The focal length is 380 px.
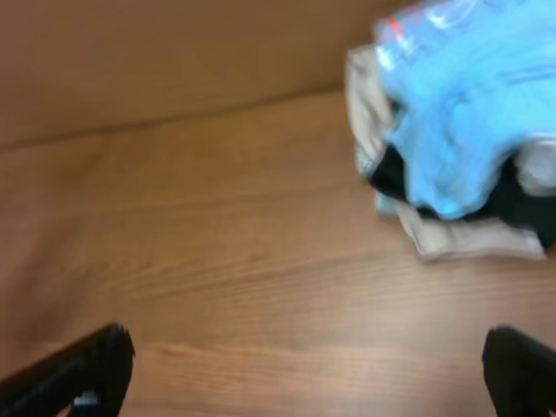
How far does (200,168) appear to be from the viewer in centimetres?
62.4

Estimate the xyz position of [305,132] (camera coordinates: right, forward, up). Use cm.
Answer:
(4.3, 57.2, 11.6)

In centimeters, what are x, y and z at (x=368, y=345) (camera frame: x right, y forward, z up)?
(11.0, 44.3, -16.5)

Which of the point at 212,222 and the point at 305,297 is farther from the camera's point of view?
the point at 212,222

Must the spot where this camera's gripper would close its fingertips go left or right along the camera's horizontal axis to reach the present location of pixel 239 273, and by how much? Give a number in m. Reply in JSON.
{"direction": "left", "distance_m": 0.061}

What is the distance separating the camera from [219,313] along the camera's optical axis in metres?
0.529

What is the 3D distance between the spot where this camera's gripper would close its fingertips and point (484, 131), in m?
0.242

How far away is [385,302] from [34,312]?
575 mm

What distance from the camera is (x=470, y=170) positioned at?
0.277m

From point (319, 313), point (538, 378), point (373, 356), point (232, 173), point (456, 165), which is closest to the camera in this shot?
point (538, 378)

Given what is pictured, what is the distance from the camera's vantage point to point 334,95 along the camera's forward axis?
57.4 centimetres

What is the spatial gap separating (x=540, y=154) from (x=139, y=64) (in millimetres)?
501

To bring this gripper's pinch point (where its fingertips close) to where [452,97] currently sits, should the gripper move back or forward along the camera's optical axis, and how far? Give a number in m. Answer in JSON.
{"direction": "forward", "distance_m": 0.190}

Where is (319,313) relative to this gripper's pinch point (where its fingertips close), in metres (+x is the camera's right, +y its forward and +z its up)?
(0.046, 0.383, -0.100)

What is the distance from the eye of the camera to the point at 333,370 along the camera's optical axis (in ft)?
1.477

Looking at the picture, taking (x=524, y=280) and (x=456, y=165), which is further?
(x=524, y=280)

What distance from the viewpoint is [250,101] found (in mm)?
624

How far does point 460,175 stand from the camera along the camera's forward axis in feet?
0.937

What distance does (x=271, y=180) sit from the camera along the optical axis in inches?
22.32

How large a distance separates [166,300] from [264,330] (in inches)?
6.47

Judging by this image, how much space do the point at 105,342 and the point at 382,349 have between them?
0.409 meters

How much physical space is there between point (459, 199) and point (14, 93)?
2.220 ft

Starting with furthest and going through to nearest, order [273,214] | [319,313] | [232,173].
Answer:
[232,173] > [273,214] > [319,313]

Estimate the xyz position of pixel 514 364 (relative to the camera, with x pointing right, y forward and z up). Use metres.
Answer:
(0.051, 0.077, -0.034)

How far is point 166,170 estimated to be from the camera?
2.129 feet

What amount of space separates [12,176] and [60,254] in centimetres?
24.5

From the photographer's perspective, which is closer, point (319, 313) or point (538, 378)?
point (538, 378)
